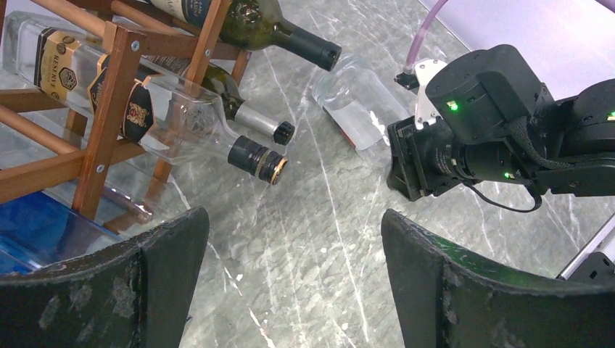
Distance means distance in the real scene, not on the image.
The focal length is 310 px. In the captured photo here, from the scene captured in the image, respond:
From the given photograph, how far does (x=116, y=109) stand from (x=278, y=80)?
31.0cm

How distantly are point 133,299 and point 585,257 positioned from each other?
24.32 inches

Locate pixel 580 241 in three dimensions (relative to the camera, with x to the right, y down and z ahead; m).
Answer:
(0.427, 0.103, 0.482)

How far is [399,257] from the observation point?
0.122 metres

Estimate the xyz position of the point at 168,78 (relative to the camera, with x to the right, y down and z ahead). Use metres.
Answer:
(-0.127, -0.089, 0.285)

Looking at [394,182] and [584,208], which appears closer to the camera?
[394,182]

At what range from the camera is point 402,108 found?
1.713 ft

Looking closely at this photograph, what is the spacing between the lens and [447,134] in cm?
33.7

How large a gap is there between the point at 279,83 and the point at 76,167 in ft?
1.100

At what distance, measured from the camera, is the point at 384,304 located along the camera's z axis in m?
0.397

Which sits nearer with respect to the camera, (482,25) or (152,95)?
(152,95)

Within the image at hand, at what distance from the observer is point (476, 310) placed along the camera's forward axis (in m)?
0.070

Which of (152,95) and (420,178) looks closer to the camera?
(152,95)

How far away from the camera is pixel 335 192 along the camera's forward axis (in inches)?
17.70

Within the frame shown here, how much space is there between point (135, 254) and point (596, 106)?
1.014 ft

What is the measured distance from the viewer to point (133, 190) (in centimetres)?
40.6

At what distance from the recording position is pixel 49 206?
0.806ft
